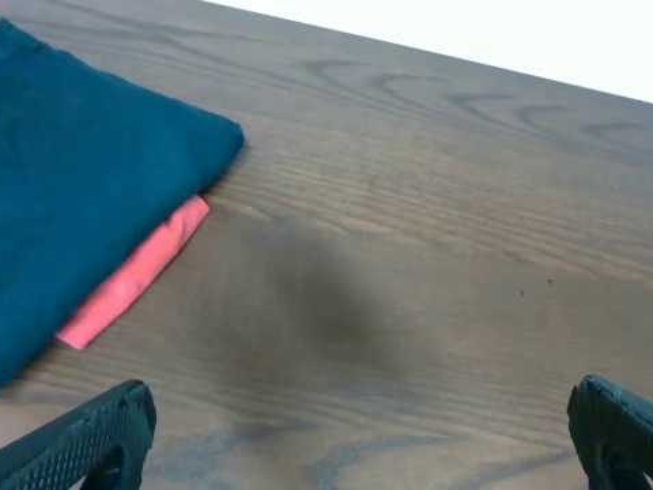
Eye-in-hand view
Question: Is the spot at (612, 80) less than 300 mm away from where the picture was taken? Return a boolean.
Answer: False

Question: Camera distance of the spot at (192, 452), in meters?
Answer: 0.318

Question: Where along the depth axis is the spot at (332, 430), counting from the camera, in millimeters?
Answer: 336

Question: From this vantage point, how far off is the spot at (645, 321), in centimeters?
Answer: 42.4

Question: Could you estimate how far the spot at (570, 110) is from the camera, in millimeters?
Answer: 601

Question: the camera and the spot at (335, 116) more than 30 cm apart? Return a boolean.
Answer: True

